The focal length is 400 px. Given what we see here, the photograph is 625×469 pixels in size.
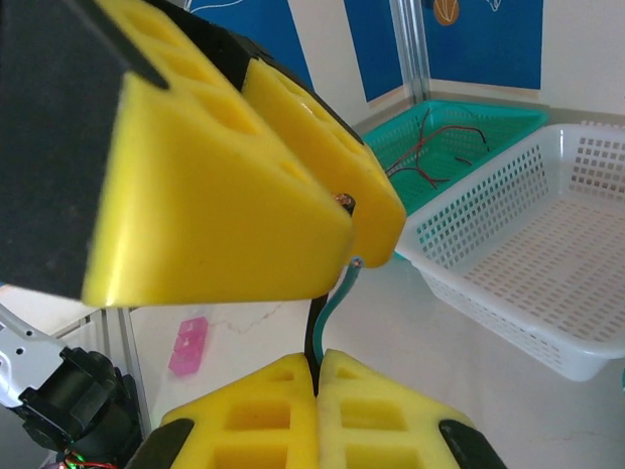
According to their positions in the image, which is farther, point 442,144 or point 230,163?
point 442,144

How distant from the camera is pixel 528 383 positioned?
1.295 feet

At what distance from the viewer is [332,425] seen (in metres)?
0.063

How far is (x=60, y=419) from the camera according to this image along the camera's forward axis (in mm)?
375

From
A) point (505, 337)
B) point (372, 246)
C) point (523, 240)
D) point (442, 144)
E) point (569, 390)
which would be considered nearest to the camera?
point (372, 246)

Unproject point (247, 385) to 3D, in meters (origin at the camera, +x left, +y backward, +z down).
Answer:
(0.012, -0.075, 0.029)

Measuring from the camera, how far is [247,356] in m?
0.534

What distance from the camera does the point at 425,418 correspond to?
64mm

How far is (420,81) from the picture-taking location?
84.3 centimetres

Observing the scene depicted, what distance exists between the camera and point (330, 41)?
73.9cm

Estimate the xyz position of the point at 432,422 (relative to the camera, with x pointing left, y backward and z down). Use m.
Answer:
(-0.019, -0.063, 0.030)

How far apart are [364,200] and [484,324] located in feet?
1.345

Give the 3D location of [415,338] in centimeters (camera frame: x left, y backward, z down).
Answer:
(-12.5, -47.8, 12.5)

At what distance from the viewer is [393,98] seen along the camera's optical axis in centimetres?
85.8

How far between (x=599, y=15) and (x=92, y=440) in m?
0.789

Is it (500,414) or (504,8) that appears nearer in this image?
(500,414)

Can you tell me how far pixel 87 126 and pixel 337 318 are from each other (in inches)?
20.15

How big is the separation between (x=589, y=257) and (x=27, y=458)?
766 millimetres

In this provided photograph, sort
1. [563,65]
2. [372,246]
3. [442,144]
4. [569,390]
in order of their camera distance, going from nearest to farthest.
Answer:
[372,246] < [569,390] < [563,65] < [442,144]

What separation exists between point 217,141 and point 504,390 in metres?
0.434

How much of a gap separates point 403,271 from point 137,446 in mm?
407

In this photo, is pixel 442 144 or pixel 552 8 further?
pixel 442 144

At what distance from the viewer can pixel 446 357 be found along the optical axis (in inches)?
17.52
